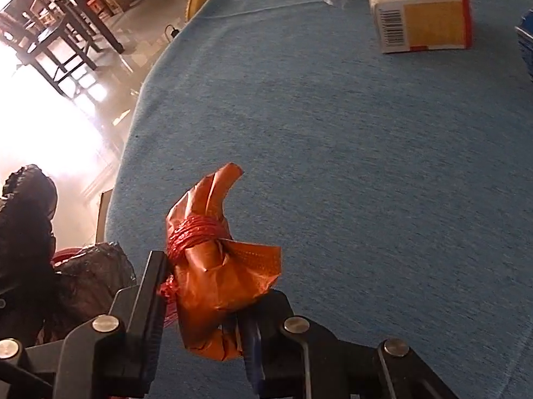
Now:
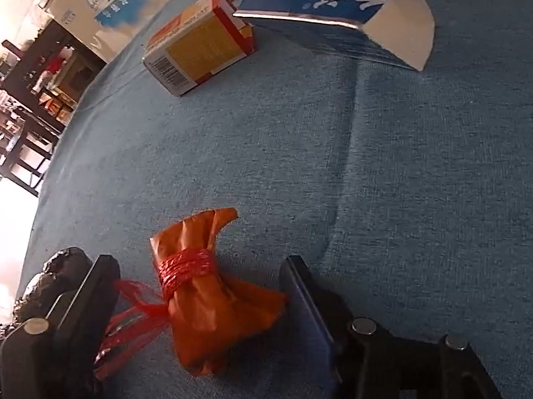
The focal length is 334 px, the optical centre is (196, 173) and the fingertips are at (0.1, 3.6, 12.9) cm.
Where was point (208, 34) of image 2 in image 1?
[446, 14]
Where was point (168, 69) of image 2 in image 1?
[395, 24]
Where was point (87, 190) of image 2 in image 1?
[246, 112]
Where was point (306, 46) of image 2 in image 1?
out of view
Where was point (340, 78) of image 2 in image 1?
out of view
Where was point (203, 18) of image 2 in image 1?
out of view
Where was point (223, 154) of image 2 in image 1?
[466, 141]
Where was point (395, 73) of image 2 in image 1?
out of view
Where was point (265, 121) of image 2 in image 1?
[505, 128]
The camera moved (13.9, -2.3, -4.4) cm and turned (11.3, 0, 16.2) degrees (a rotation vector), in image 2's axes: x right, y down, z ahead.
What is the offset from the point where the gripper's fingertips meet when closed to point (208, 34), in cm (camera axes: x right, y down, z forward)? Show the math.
In image 1: (446, 14)
Lens distortion: too large to triangulate
Depth ~ 23.8 cm
Right of the camera ~ 0.9 cm
Down from the camera ~ -10.6 cm
Offset = (right, down, depth) - fingertips = (0.9, -10.6, 23.8) - (0.1, 3.6, 12.9) = (0.8, -14.2, 10.9) cm
Between the fingers? no
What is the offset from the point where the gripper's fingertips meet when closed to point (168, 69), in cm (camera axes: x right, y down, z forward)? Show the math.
In image 1: (395, 24)
Lens distortion: too large to triangulate
Depth ~ 26.4 cm
Right of the camera ~ -2.3 cm
Down from the camera ~ -8.6 cm
Offset = (right, down, depth) - fingertips = (-2.3, -8.6, 26.4) - (0.1, 3.6, 12.9) = (-2.4, -12.2, 13.5) cm
Between the fingers? no
